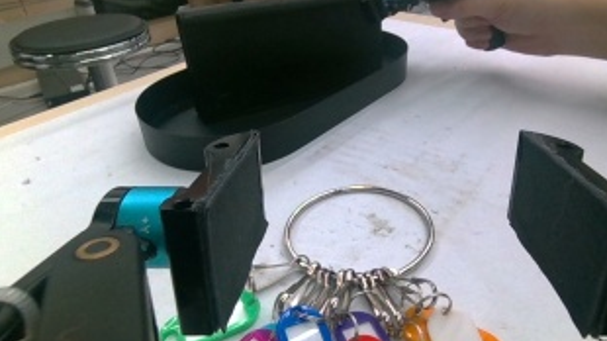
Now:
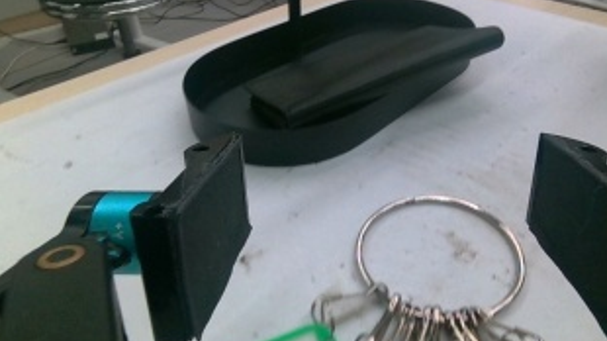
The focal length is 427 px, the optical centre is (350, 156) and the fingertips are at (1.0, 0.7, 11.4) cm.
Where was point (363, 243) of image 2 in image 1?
[292, 227]
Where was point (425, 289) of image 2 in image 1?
[345, 259]
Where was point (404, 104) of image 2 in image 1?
[341, 115]
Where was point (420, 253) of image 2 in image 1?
[342, 232]
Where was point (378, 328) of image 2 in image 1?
[294, 286]
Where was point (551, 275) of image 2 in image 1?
[458, 242]
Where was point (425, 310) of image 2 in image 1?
[340, 273]
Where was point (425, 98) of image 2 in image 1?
[361, 109]
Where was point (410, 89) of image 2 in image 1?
[347, 100]
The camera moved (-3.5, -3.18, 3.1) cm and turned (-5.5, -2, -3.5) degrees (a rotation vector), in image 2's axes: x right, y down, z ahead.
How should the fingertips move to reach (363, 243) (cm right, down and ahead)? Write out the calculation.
Match in image 1: (292, 227)
Lens distortion: small
Corrected for the turn = (292, 227) rotated by (5.5, 2, 3.5) degrees = (305, 182)
Parallax in y = 182 − 243 = -61 px
Pixels from centre = 182 − 156 = 26 px
Depth = (focal length × move down − pixels from centre × move ahead) ÷ parallax = (427 × (-3.18) − 26 × 3.1) ÷ (-61) = (-1357.86 − 80.6) ÷ (-61) = -1438.46 ÷ (-61) = 23.6 cm
Right of the camera = (x − centre x) × depth ÷ focal length = (363 − 350) × 23.6 ÷ 427 = 0.7 cm
Down from the camera = (y − centre y) × depth ÷ focal length = (243 − 156) × 23.6 ÷ 427 = 4.8 cm
From the fingertips = (right, down, depth) − fingertips = (0.7, 4.8, 23.6) − (1.0, 0.7, 11.4) = (-0.3, 4.1, 12.2) cm
Is that point where the fingertips would close? no
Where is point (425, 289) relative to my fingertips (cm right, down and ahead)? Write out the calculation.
Match in image 1: (345, 259)
Lens distortion: small
Corrected for the turn = (345, 259) rotated by (5.5, 2, 3.5) degrees = (355, 216)
Parallax in y = 216 − 289 = -73 px
Pixels from centre = 216 − 156 = 60 px
Depth = (focal length × move down − pixels from centre × move ahead) ÷ parallax = (427 × (-3.18) − 60 × 3.1) ÷ (-73) = (-1357.86 − 186) ÷ (-73) = -1543.86 ÷ (-73) = 21.1 cm
Right of the camera = (x − centre x) × depth ÷ focal length = (425 − 350) × 21.1 ÷ 427 = 3.7 cm
Down from the camera = (y − centre y) × depth ÷ focal length = (289 − 156) × 21.1 ÷ 427 = 6.6 cm
From the fingertips = (right, down, depth) − fingertips = (3.7, 6.6, 21.1) − (1.0, 0.7, 11.4) = (2.7, 5.9, 9.7) cm
Is that point where the fingertips would close? no
